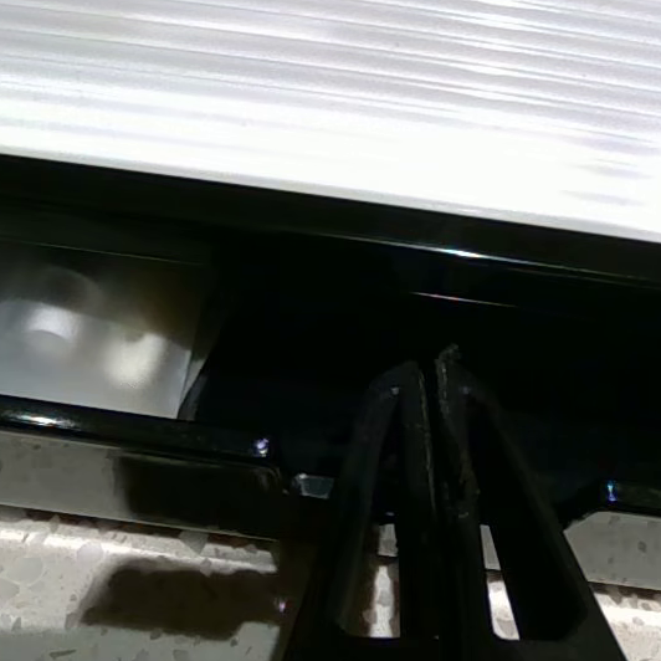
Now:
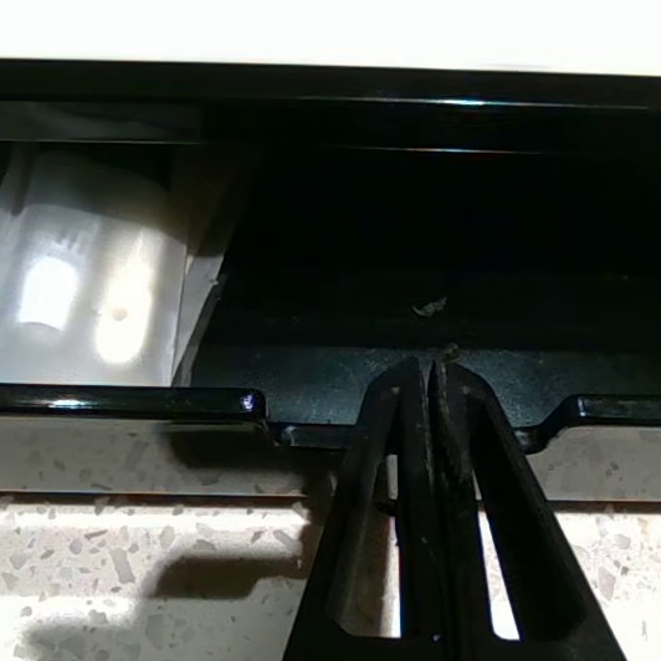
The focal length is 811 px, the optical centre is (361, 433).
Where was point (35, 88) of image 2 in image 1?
[41, 194]
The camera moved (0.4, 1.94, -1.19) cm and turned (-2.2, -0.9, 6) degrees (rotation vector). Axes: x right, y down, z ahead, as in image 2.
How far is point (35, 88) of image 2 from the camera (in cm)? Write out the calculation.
Match in image 1: (41, 194)
Lens distortion: small
With the camera's turn undone = (41, 194) rotated by (2.2, 0.9, -6) degrees = (27, 196)
Parallax in y = 196 - 88 = 108 px
Pixels from centre = 196 - 433 = -237 px
Depth = (focal length · move down - pixels from centre · move ahead) / parallax = (811 · 1.94 - (-237) · (-1.19)) / 108 = (1573.34 - 282.03) / 108 = 1291.31 / 108 = 12.0 cm
